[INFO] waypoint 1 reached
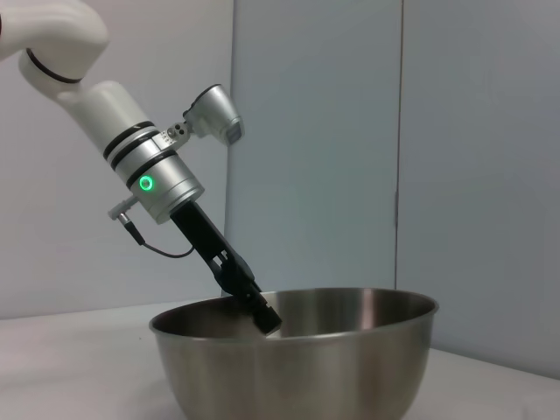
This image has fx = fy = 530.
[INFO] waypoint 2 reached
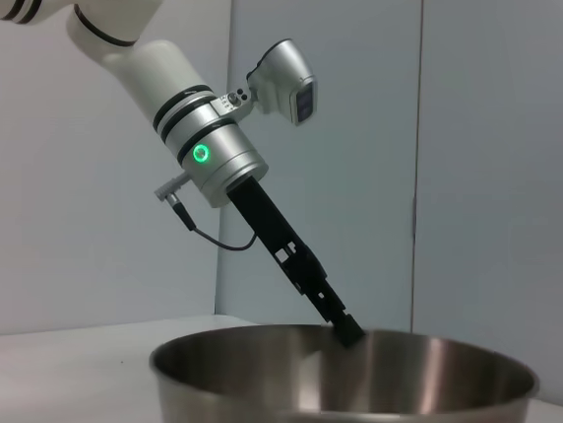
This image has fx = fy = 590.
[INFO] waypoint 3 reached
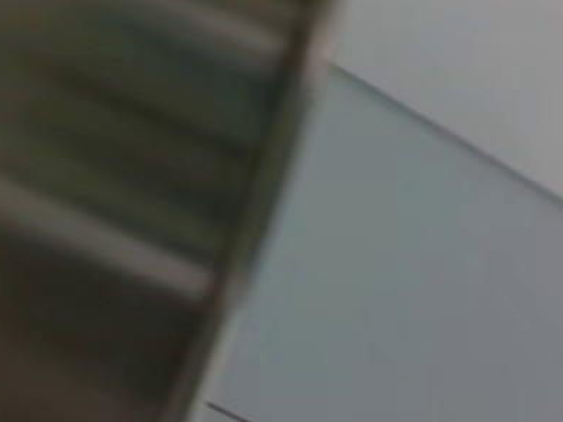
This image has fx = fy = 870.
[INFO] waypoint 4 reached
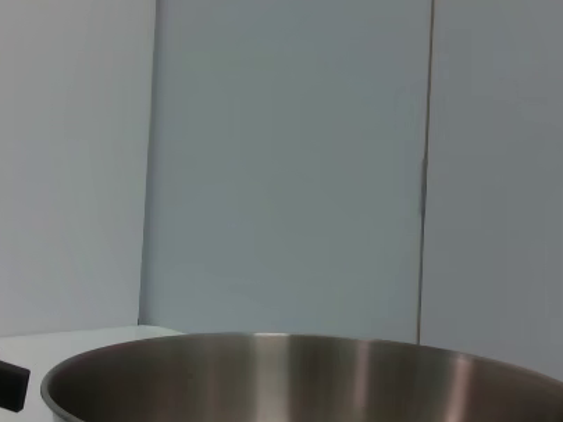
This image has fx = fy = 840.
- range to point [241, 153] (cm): 89.7
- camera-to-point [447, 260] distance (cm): 70.8
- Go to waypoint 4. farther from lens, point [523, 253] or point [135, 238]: point [135, 238]
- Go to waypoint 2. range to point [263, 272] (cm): 94.6
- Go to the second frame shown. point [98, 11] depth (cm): 44.8
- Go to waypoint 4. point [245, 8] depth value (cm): 89.8
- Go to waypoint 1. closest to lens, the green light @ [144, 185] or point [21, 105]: green light @ [144, 185]
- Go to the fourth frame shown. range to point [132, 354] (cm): 41.4
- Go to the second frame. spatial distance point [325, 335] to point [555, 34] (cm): 38.9
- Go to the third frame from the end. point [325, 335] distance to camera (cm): 47.7
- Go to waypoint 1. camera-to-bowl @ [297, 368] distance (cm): 32.5
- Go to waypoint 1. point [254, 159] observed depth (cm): 98.0
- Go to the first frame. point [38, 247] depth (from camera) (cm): 80.3
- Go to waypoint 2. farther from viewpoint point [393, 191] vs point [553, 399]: point [393, 191]
